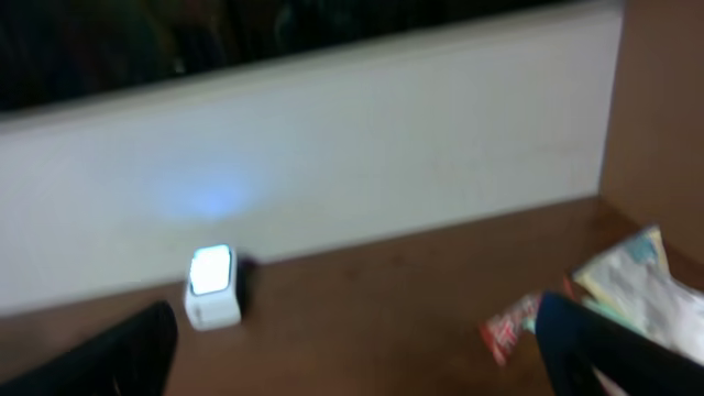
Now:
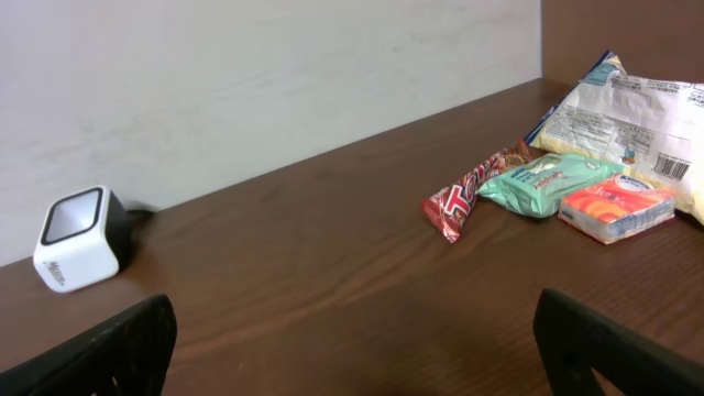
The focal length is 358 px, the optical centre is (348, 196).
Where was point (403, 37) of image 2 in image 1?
[480, 157]
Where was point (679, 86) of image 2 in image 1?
[693, 301]
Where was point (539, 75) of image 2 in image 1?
[595, 191]
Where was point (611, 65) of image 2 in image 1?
[650, 245]
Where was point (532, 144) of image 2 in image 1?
[576, 280]
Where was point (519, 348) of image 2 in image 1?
out of view
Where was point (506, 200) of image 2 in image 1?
hidden
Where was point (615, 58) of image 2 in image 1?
[657, 234]
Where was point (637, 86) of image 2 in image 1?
[664, 282]
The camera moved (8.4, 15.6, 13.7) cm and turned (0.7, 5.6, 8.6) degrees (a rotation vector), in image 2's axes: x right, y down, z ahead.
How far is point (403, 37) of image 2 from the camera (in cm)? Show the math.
Match in image 1: (480, 157)
Lens distortion: small
With the camera's turn undone = (480, 157) rotated by (-0.7, -5.6, -8.6) degrees = (435, 146)
Shift in y = 146 - 37 = 109 px
Pixels from centre = 146 - 196 = -50 px
Depth = (focal length * move down - pixels from centre * move ahead) / shift = (358 * 15.6 - (-50) * 13.7) / 109 = (5584.8 - (-685)) / 109 = 6269.8 / 109 = 57.5 cm
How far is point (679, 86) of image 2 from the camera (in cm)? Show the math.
Match in image 1: (693, 301)
Lens distortion: small
With the camera's turn undone = (693, 301) rotated by (-0.7, -5.6, -8.6) degrees = (643, 251)
Shift in y = 251 - 86 = 165 px
Pixels from centre = 251 - 196 = 55 px
Depth = (focal length * move down - pixels from centre * move ahead) / shift = (358 * 15.6 - 55 * 13.7) / 165 = (5584.8 - 753.5) / 165 = 4831.3 / 165 = 29.3 cm
